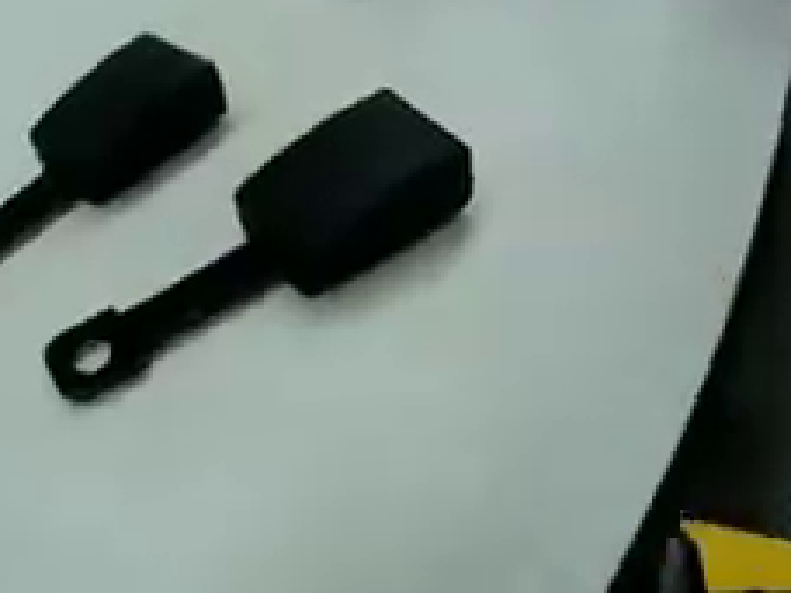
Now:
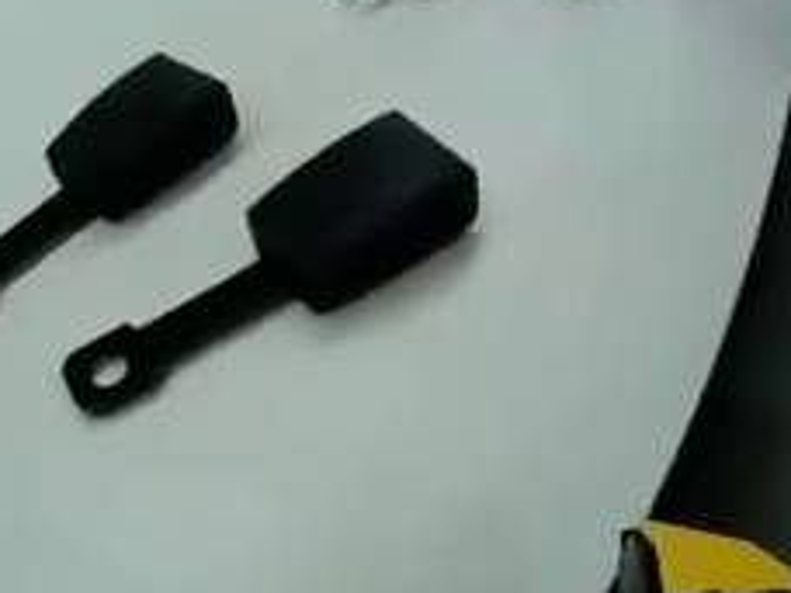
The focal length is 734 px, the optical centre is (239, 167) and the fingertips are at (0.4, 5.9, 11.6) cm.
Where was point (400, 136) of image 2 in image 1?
[392, 116]
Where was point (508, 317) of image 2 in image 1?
[503, 299]
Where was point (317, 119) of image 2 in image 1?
[306, 99]
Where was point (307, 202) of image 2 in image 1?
[295, 183]
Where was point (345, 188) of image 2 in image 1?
[335, 169]
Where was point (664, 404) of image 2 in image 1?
[664, 392]
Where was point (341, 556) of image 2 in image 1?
[327, 547]
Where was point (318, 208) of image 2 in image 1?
[308, 189]
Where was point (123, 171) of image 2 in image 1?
[108, 153]
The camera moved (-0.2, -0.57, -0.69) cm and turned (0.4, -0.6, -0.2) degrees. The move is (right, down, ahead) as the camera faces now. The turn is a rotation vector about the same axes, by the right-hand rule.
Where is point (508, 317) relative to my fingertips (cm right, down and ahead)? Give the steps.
In image 1: (503, 299)
Lens distortion: too large to triangulate
Estimated depth ≈ 23.6 cm
Right of the camera ≈ 9.2 cm
Down from the camera ≈ 5.1 cm
From the fingertips = (right, down, depth) - fingertips = (9.2, 5.1, 23.6) - (0.4, 5.9, 11.6) = (8.8, -0.8, 12.0) cm
Between the fingers? no
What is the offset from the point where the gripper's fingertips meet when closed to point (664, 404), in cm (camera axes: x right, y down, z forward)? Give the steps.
In image 1: (664, 392)
Lens distortion: too large to triangulate
Estimated depth ≈ 19.9 cm
Right of the camera ≈ 13.7 cm
Down from the camera ≈ 7.6 cm
From the fingertips = (right, down, depth) - fingertips = (13.7, 7.6, 19.9) - (0.4, 5.9, 11.6) = (13.3, 1.7, 8.3) cm
Between the fingers? no
